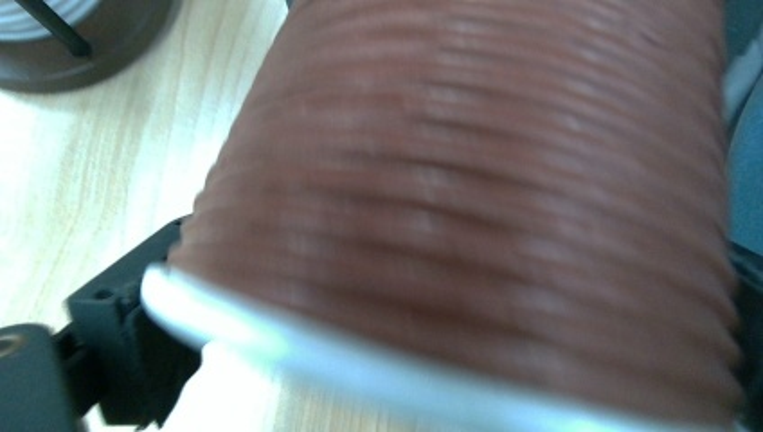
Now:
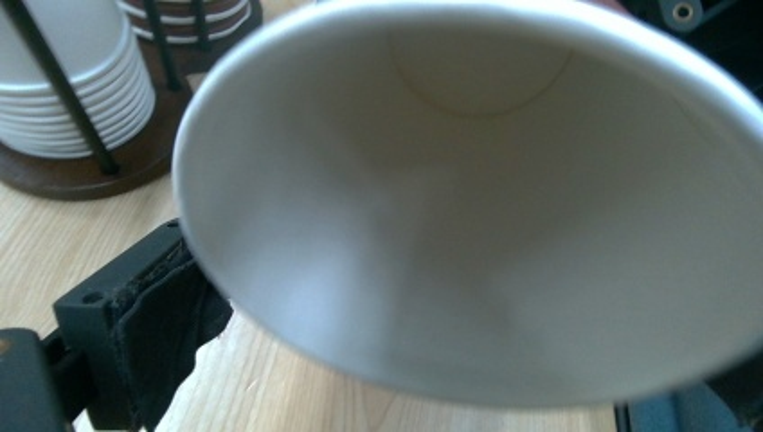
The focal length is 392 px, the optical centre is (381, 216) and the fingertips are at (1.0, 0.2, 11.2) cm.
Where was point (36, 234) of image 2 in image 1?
[28, 137]
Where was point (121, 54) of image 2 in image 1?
out of view
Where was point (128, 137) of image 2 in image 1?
[92, 5]
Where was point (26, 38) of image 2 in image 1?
out of view
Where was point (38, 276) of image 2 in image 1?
[42, 182]
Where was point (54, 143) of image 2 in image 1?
[3, 19]
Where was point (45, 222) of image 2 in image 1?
[32, 121]
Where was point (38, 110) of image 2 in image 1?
out of view
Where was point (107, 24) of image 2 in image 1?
out of view
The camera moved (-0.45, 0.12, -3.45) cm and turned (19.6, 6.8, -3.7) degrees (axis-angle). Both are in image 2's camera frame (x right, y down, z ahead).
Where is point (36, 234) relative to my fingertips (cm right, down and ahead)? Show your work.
Match in image 1: (28, 137)
Lens distortion: small
With the camera's turn undone = (28, 137) rotated by (-19.6, -6.8, 3.7) degrees = (-55, 245)
Disparity in x = -55 - 36 = -91 px
Pixels from centre = -55 - 381 = -436 px
Depth = (focal length * move right - pixels from centre * move ahead) / disparity = (392 * (-0.45) - (-436) * (-3.45)) / (-91) = (-176.4 - 1504.2) / (-91) = -1680.6 / (-91) = 18.5 cm
Right of the camera: about -16.5 cm
Down from the camera: about 0.9 cm
From the fingertips = (right, down, depth) - fingertips = (-16.5, 0.9, 18.5) - (1.0, 0.2, 11.2) = (-17.5, 0.7, 7.3) cm
Between the fingers? no
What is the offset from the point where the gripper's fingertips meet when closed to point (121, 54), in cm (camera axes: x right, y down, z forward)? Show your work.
Match in image 1: out of view, so can't triangulate
Estimated depth: about 17.8 cm
Right of the camera: about -12.0 cm
Down from the camera: about -7.4 cm
From the fingertips = (right, down, depth) - fingertips = (-12.0, -7.4, 17.8) - (1.0, 0.2, 11.2) = (-13.0, -7.6, 6.6) cm
Between the fingers? no
